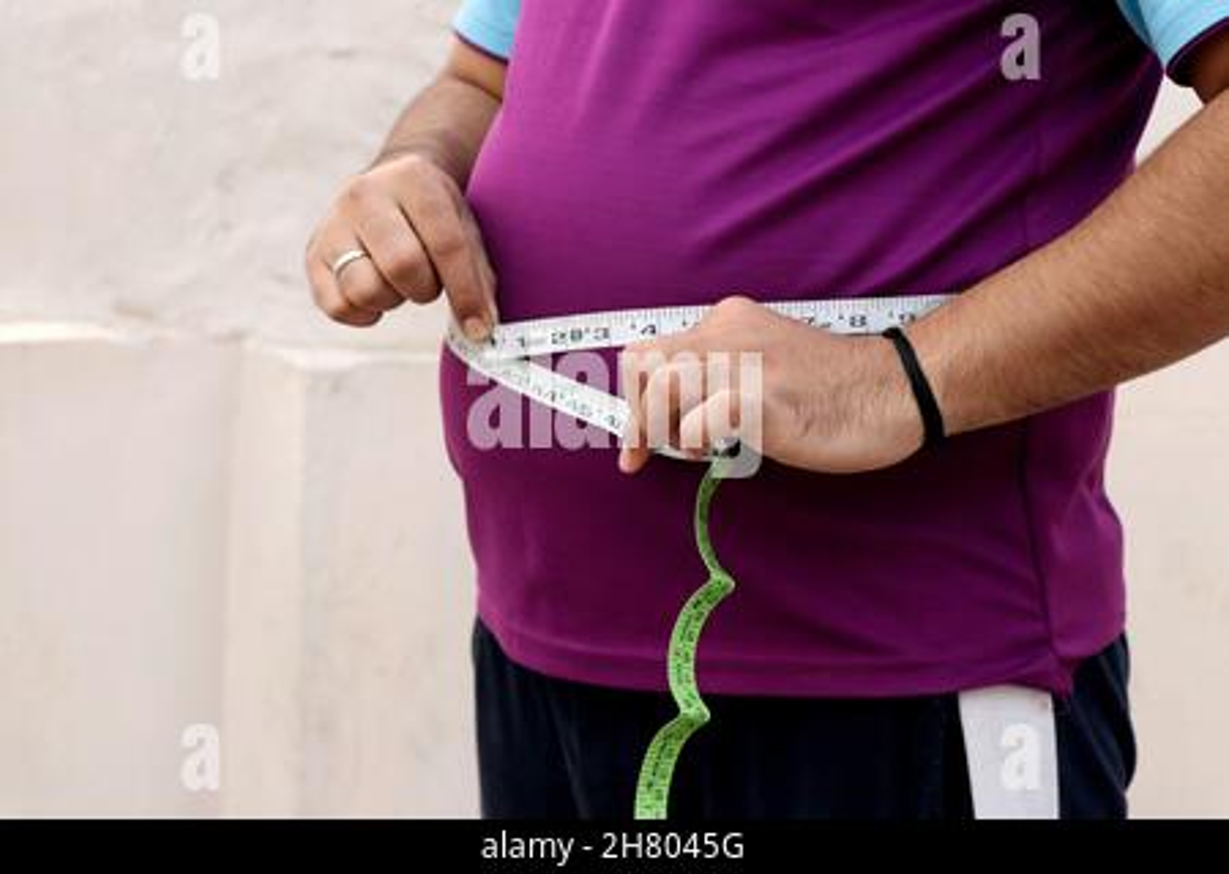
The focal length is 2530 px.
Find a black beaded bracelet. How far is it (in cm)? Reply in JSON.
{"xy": [919, 386], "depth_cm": 134.9}
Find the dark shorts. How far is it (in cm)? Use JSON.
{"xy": [774, 749], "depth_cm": 146.4}
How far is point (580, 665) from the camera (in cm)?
148.8
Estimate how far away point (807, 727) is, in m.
1.448
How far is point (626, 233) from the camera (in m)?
1.438
